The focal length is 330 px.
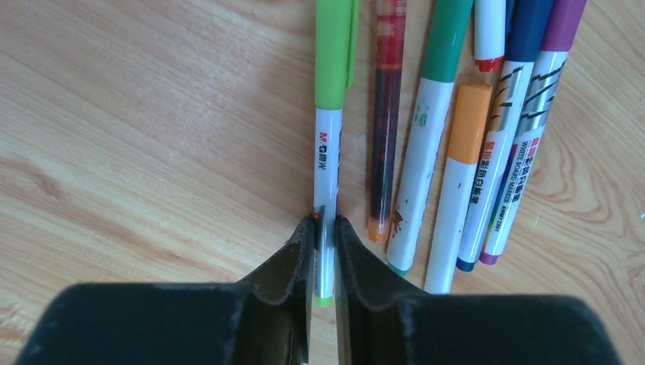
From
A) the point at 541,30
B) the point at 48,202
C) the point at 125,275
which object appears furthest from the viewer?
the point at 125,275

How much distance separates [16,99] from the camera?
4.56 inches

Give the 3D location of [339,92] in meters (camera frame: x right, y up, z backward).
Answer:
(0.004, 0.033, -0.115)

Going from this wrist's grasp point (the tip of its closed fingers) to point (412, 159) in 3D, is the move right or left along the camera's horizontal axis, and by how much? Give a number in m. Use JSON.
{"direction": "right", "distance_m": 0.036}

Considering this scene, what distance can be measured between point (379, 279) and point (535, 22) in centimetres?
10.3

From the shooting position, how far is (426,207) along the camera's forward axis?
0.15m

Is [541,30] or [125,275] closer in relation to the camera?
[541,30]

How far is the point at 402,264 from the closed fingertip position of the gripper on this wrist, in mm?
41

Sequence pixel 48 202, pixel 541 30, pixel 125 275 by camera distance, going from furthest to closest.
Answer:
pixel 125 275, pixel 48 202, pixel 541 30

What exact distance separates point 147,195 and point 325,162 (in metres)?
0.08

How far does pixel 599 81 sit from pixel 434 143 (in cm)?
7.6

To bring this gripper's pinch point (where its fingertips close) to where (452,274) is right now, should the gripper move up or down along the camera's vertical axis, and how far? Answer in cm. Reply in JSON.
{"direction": "down", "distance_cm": 2.7}

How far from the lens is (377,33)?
11.2 centimetres

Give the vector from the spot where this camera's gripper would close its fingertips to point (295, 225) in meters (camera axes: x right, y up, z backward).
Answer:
(-0.014, -0.001, -0.003)

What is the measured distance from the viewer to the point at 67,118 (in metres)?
0.12

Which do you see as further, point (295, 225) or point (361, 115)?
point (295, 225)

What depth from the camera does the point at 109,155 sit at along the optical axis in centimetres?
12.8

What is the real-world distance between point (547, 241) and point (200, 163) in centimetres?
17.7

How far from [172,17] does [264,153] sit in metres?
0.06

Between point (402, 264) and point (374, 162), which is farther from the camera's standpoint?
point (402, 264)

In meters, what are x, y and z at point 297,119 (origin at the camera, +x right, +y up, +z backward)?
(-0.012, 0.026, -0.129)

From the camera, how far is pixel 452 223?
0.487ft

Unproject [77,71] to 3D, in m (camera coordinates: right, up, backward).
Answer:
(-0.087, 0.040, -0.113)

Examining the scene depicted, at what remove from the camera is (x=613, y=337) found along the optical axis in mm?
218

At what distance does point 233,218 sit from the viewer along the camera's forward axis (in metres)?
0.15

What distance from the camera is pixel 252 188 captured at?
0.463 feet

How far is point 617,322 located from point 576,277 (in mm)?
63
